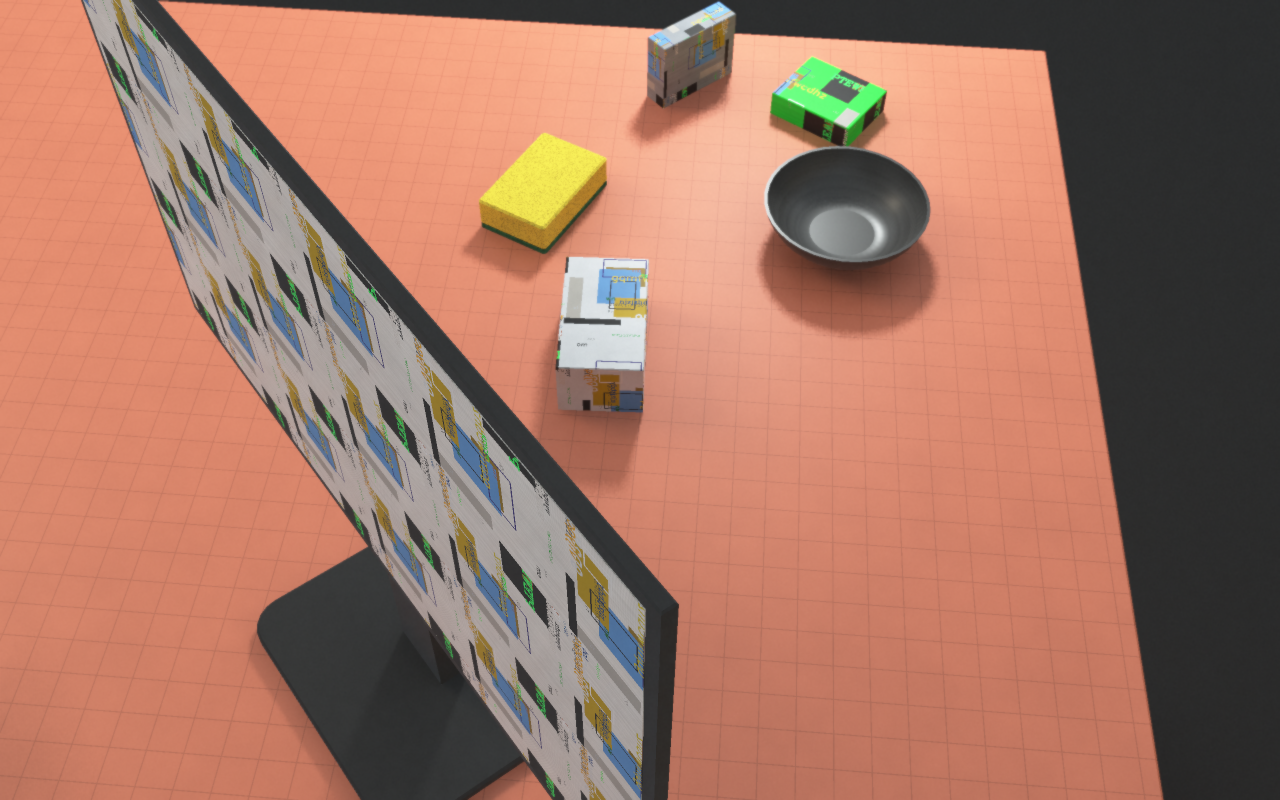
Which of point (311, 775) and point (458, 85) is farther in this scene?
point (458, 85)

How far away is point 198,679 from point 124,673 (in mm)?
56

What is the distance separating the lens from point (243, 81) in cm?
144.9

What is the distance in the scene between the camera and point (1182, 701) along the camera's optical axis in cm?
192.2

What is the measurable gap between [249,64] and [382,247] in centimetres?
32.1

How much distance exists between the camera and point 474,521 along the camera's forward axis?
0.65m

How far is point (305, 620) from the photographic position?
1044 millimetres

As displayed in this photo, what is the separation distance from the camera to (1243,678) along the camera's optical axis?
1.95 metres

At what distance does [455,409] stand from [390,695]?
19.13 inches

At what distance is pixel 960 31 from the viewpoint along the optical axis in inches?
112.26

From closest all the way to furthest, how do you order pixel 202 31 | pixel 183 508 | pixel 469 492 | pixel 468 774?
pixel 469 492 → pixel 468 774 → pixel 183 508 → pixel 202 31

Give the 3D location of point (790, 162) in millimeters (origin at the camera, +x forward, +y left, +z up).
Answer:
(1316, -144, 227)

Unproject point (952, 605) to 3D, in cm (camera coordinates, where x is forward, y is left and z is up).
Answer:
(106.7, -24.2, -15.9)

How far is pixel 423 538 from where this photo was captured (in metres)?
0.76

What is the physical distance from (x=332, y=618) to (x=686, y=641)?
269 millimetres

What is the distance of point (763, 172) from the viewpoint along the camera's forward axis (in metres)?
1.37

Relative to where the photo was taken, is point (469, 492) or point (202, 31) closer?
point (469, 492)
